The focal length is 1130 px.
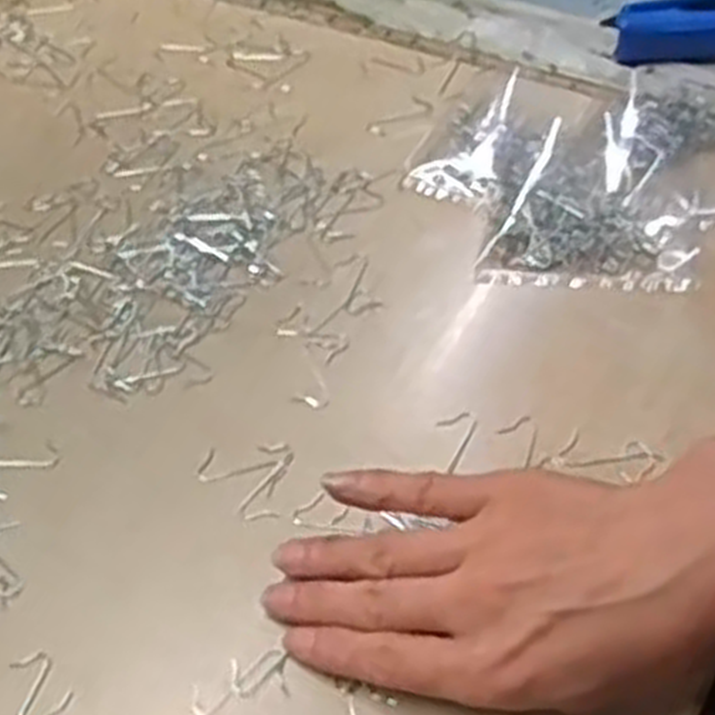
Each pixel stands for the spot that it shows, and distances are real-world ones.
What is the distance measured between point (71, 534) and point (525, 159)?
266 mm

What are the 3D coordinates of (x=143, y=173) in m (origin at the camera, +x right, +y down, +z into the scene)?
(-0.107, -0.093, 0.567)

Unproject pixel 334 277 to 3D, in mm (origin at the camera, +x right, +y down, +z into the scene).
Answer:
(-11, -37, 516)

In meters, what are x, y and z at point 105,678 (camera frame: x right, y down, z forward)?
(-0.090, 0.115, 0.406)

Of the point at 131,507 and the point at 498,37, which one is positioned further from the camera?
the point at 498,37

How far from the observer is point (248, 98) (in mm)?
598

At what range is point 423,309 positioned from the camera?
497 millimetres

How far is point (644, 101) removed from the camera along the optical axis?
1.819 ft

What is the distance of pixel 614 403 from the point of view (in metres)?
0.46

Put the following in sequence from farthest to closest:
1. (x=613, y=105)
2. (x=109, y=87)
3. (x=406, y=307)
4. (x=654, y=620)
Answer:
(x=109, y=87) > (x=613, y=105) > (x=406, y=307) > (x=654, y=620)

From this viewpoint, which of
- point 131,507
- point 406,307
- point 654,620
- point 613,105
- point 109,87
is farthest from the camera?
point 109,87

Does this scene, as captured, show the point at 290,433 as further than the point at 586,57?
No

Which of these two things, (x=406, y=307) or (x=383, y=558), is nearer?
(x=383, y=558)

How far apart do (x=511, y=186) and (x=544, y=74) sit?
9.4 cm

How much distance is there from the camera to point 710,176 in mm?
526

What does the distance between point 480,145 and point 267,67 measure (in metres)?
0.14

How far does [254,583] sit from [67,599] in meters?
0.07

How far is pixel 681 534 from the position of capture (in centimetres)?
34.1

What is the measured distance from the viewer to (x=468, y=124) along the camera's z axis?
1.847 feet

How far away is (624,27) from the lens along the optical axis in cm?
58.2

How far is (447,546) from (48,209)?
0.29m

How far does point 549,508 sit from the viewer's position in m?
0.36

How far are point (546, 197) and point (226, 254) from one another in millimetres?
151
